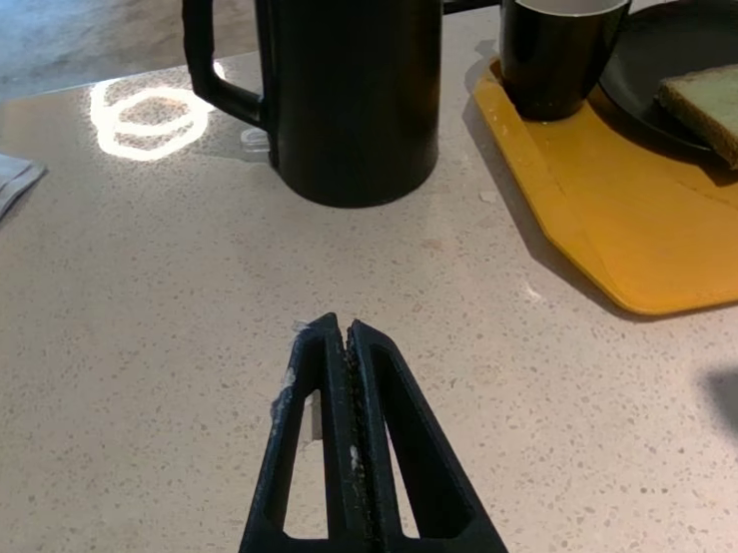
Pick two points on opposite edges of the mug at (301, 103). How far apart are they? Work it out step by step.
Actual span: about 17.6 cm
Edge pixels: (211, 103), (437, 103)
Span in the image = 437 - 211 = 226 px
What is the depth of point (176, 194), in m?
0.56
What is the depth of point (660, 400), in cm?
39.4
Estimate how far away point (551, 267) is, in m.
0.46
